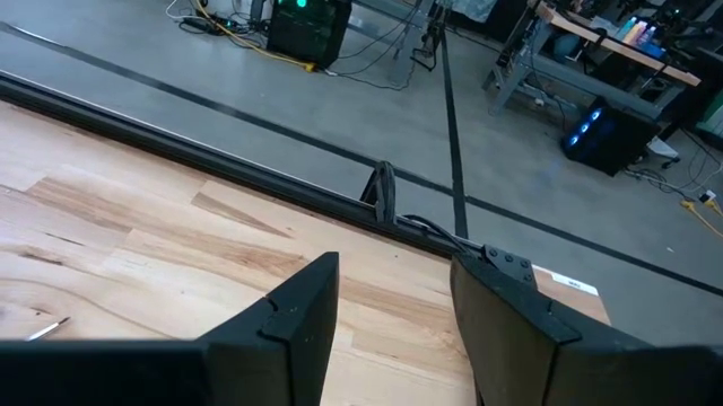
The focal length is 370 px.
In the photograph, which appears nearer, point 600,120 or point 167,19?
point 167,19

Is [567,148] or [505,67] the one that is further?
[505,67]

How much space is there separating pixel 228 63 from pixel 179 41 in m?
0.358

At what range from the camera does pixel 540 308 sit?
7.0cm

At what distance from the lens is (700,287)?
91.70 inches

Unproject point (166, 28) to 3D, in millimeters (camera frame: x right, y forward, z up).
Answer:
(-1293, 2406, 1171)

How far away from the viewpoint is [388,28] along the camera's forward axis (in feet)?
10.946

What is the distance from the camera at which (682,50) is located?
2917mm

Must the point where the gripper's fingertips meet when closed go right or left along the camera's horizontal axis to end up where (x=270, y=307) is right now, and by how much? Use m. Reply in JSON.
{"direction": "left", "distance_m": 0.028}

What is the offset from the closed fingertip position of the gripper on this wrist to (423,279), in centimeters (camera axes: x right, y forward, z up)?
(5.4, 27.9, -5.9)

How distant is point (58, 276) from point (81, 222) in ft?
0.176

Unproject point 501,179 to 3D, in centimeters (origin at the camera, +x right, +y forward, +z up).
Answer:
(92.3, 243.7, 17.1)

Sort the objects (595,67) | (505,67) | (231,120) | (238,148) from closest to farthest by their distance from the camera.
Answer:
(238,148)
(231,120)
(595,67)
(505,67)

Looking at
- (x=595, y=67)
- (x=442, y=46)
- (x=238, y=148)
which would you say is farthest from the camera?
(x=442, y=46)

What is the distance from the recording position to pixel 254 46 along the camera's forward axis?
263.5 cm

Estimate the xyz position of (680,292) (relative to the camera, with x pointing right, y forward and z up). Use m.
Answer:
(1.926, 2.200, -0.528)

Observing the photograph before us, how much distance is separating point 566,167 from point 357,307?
3.133 meters

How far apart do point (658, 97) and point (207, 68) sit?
11.752 ft

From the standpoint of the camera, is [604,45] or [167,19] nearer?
[167,19]

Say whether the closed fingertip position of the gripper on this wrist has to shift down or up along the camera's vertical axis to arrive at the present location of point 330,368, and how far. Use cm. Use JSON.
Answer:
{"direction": "down", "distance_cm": 11.0}

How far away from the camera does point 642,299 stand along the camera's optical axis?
2.018 m

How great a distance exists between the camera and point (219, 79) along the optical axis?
2.183m

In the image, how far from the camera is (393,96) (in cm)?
280.4

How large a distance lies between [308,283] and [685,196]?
14.627 feet

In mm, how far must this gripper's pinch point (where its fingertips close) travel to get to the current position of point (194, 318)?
230

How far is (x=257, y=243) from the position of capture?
0.350m

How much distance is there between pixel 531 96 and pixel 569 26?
0.828 meters
